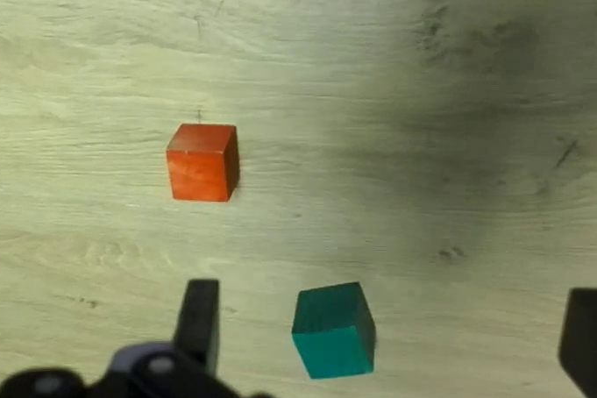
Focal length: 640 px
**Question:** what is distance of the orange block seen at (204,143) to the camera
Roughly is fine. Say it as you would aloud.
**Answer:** Seventeen inches.

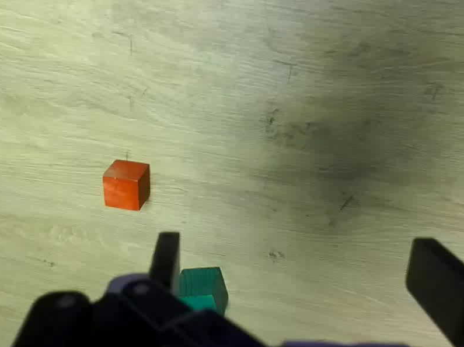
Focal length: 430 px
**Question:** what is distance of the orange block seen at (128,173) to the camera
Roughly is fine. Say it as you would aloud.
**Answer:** Eighteen inches.

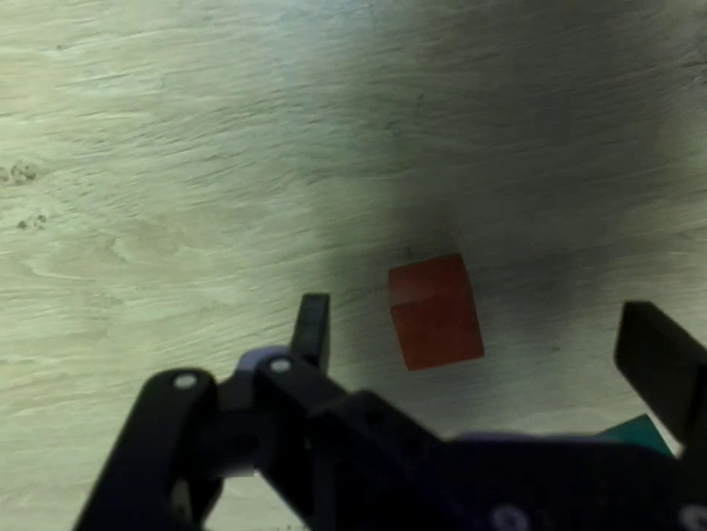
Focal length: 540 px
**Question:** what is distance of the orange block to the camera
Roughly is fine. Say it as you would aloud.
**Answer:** Ten inches.

